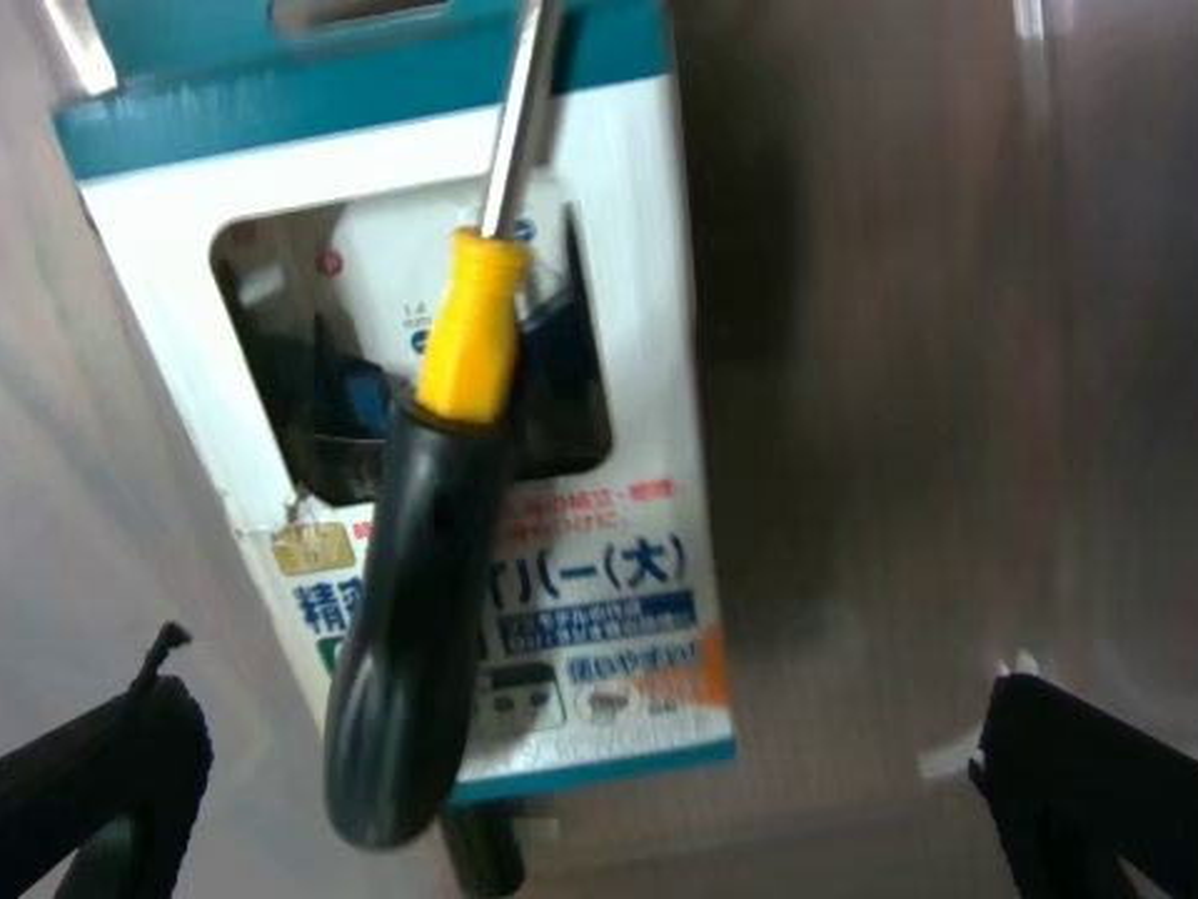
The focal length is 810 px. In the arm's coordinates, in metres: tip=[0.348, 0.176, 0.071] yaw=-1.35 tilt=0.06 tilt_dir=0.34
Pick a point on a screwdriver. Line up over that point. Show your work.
Screwdriver: pixel (425, 575)
Spot straight below the gripper: (588, 582)
Error right in the image ~ -0.023 m
Error up in the image ~ 0.009 m
Image right, in the arm's axes = (cos(yaw), sin(yaw)) = (cos(-1.35), sin(-1.35)) = (0.219, -0.976)
Image up, in the arm's axes = (-sin(yaw), cos(yaw)) = (0.976, 0.219)
Move = error right * image right + error up * image up = -0.023 * (0.219, -0.976) + 0.009 * (0.976, 0.219) = (0.004, 0.024) m
Target = tip + move = (0.348, 0.176) + (0.004, 0.024) = (0.352, 0.200) m
Length of the move = sqrt(0.004**2 + 0.024**2) = 0.024 m
Already lined up (within 0.02 m)? 0.024 >= 0.02, so no
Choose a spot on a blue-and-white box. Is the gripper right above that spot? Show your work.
Blue-and-white box: pixel (607, 535)
Spot straight below the gripper: (588, 582)
Error right in the image ~ 0.003 m
Error up in the image ~ 0.009 m
Image right, in the arm's axes = (cos(yaw), sin(yaw)) = (cos(-1.35), sin(-1.35)) = (0.219, -0.976)
Image up, in the arm's axes = (-sin(yaw), cos(yaw)) = (0.976, 0.219)
Move = error right * image right + error up * image up = 0.003 * (0.219, -0.976) + 0.009 * (0.976, 0.219) = (0.009, -0.001) m
Target = tip + move = (0.348, 0.176) + (0.009, -0.001) = (0.357, 0.175) m
Length of the move = sqrt(0.009**2 + (-0.001)**2) = 0.009 m
Lined up (within 0.02 m)? 0.009 < 0.02, so yes
